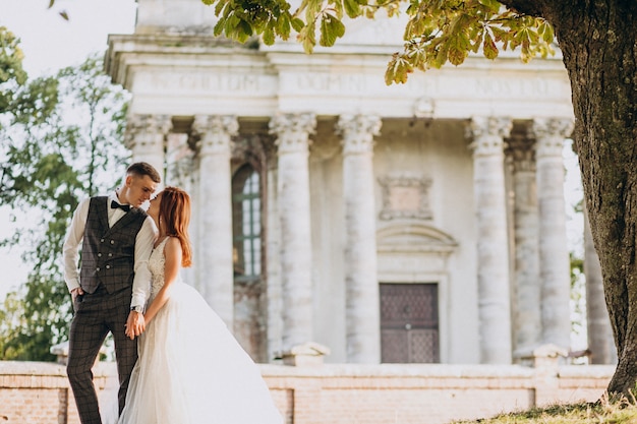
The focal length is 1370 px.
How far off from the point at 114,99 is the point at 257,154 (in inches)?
377

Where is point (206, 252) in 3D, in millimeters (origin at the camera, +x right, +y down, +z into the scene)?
(-2590, 938, 31656)

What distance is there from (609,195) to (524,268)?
25.4m

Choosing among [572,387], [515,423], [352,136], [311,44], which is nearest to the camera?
[515,423]

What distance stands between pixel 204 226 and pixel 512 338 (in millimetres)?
8655

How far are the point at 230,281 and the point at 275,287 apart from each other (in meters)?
2.65

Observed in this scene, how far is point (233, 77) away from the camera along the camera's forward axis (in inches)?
1283

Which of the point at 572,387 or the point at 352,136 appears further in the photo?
the point at 352,136

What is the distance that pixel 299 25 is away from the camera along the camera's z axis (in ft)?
34.0

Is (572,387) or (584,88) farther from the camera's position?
(572,387)

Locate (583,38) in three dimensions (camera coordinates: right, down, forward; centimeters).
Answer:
(190, -125, 986)

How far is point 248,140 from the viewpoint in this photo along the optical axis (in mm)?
36031

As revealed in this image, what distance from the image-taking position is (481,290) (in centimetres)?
3247

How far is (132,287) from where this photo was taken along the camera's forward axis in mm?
10641

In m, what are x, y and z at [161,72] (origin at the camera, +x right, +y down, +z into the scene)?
(-3.70, -3.28, 32.31)

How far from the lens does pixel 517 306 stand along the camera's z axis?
34812mm

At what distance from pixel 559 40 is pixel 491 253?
22.7 metres

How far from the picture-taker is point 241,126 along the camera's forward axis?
33.6 meters

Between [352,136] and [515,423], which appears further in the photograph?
[352,136]

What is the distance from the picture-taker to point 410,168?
35188mm

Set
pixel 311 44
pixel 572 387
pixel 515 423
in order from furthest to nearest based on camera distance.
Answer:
1. pixel 572 387
2. pixel 311 44
3. pixel 515 423

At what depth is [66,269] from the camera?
10875mm

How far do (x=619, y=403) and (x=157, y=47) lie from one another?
24.3m
